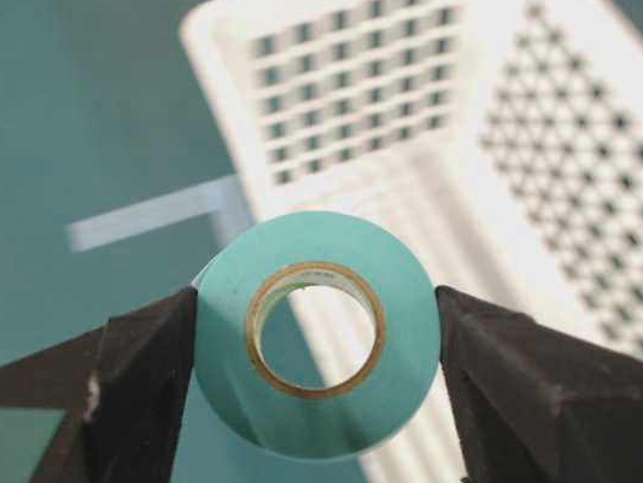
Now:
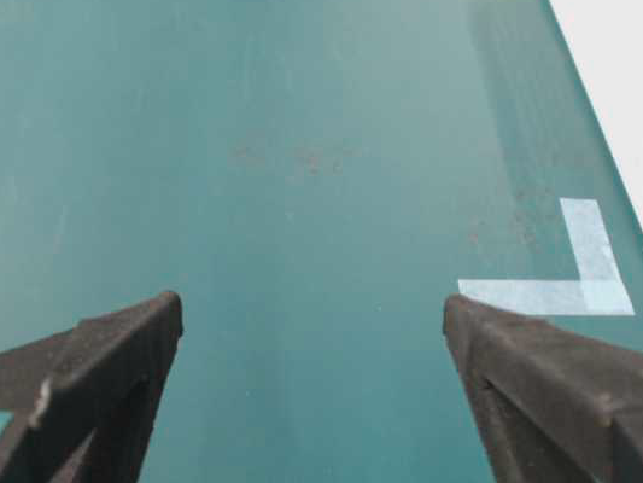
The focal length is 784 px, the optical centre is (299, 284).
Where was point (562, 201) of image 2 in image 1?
out of view
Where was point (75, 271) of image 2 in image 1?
out of view
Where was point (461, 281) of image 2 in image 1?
out of view
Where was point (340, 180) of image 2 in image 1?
out of view
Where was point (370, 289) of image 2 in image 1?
out of view
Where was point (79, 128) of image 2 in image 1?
out of view
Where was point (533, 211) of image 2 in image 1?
out of view
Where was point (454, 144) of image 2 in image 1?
out of view
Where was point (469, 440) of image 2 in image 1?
out of view
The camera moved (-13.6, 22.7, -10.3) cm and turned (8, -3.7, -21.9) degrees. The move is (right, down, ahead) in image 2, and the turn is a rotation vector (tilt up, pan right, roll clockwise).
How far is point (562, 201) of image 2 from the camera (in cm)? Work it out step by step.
In image 1: out of view, so can't triangulate
Depth by eye ≈ 36.5 cm
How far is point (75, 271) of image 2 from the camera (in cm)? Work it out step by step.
In image 1: out of view, so can't triangulate
Depth by eye ≈ 31.5 cm
